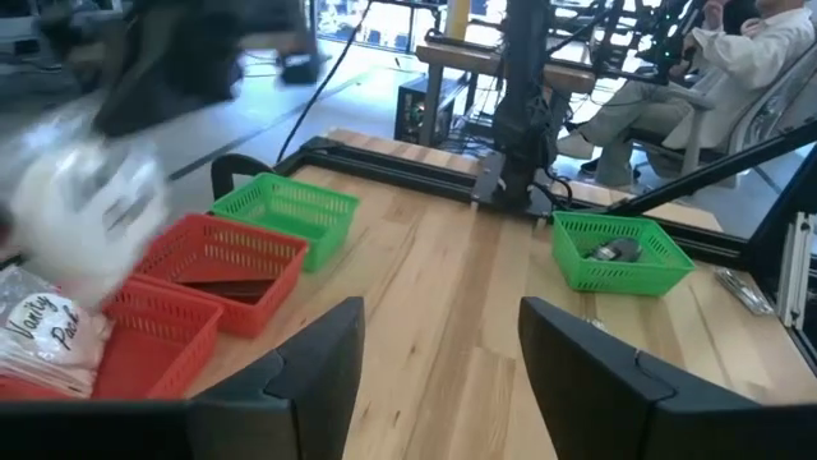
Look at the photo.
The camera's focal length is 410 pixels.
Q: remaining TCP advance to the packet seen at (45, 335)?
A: 171 millimetres
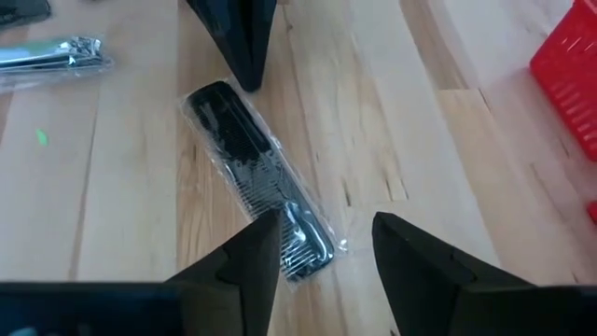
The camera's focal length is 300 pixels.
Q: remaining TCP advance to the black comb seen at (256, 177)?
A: 62 millimetres
